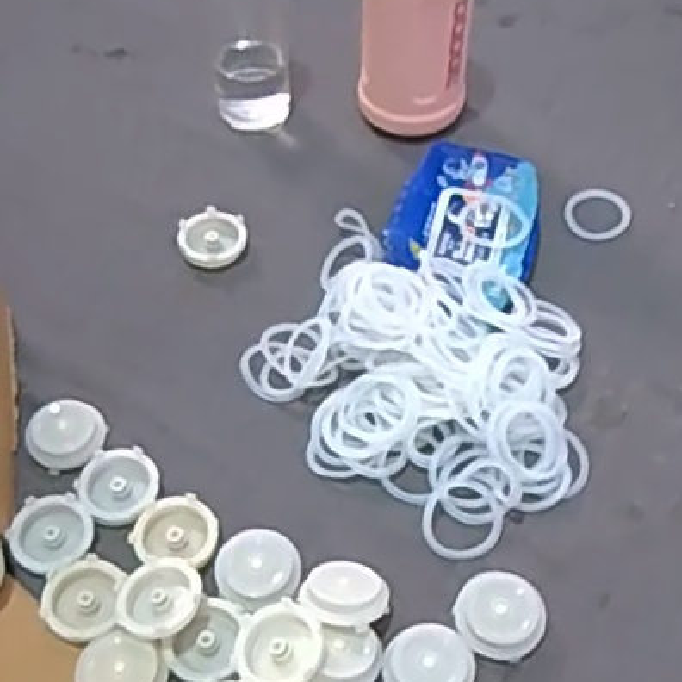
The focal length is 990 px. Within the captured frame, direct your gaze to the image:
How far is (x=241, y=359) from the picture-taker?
79.9 cm

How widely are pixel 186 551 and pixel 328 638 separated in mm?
130

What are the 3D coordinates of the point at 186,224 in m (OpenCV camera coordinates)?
(-0.136, -0.100, 0.879)

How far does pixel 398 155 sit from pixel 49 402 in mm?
409

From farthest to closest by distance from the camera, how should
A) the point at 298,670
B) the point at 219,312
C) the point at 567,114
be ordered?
the point at 567,114 > the point at 219,312 > the point at 298,670

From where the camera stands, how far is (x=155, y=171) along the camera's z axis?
0.940 meters

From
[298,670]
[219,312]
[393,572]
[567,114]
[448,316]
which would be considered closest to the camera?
[298,670]

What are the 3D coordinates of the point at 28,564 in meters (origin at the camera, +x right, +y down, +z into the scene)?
(-0.221, 0.158, 0.676)

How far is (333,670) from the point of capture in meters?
0.615

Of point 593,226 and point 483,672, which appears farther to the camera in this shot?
point 593,226

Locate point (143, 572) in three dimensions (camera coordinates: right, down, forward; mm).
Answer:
(-135, 159, 658)

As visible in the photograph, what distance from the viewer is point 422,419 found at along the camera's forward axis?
0.725m

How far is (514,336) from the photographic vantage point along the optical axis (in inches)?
30.15

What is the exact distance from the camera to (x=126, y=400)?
781mm

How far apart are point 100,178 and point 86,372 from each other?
0.737ft

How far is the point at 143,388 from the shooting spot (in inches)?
31.00

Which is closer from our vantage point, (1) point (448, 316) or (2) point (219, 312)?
(1) point (448, 316)

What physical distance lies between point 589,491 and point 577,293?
192 mm

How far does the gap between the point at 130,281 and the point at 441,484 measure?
1.081ft

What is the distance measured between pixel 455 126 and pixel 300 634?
55.4 centimetres

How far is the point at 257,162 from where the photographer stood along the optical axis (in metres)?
0.955

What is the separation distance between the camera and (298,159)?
958 millimetres

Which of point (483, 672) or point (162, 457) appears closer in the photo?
point (483, 672)
